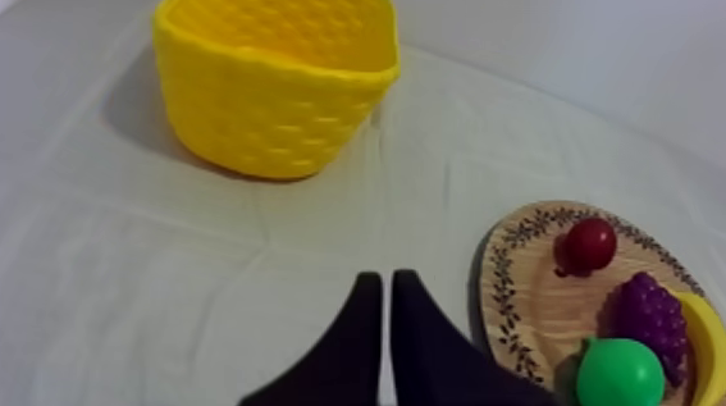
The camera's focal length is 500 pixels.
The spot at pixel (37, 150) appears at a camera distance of 353 millimeters.
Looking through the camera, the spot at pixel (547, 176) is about 556 millimeters away.
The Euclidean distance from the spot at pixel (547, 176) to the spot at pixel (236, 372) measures 424 millimeters.
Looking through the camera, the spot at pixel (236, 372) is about 282 millimeters away.
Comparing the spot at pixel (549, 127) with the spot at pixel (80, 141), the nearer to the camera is the spot at pixel (80, 141).
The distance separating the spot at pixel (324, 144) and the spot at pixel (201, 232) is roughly 116 millimeters.
